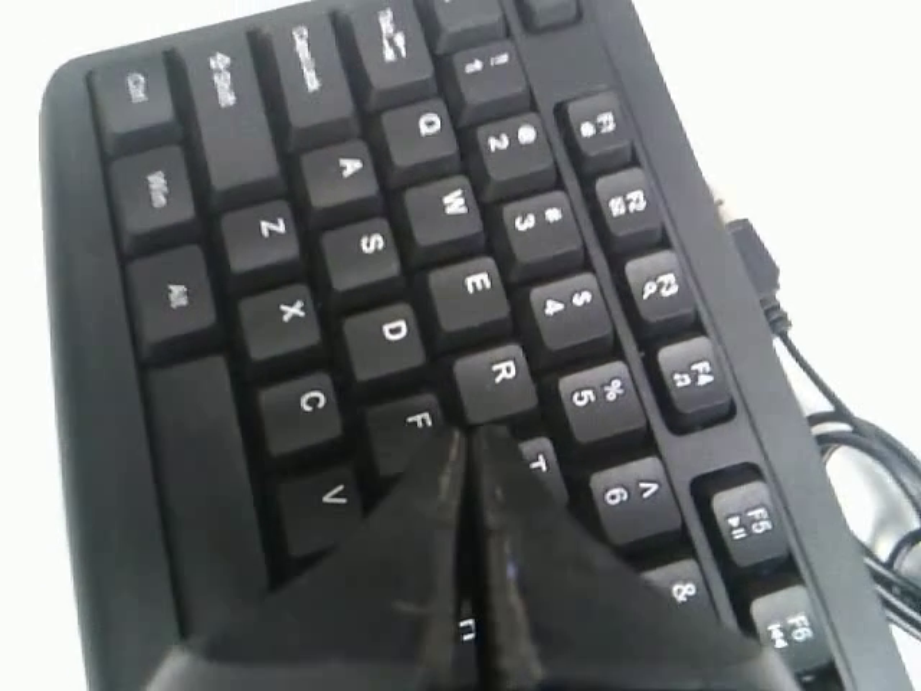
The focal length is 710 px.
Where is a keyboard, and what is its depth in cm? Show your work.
Location: (347, 229)
Edges: (53, 345), (770, 345)
Span in the image = 770 - 53 = 717 px
Actual span ≈ 14.6 cm
Depth = focal length · actual span / span in the image = 710 · 14.6 / 717 = 14.5 cm
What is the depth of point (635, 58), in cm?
16.2
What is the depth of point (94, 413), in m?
0.141
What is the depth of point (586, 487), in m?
0.133
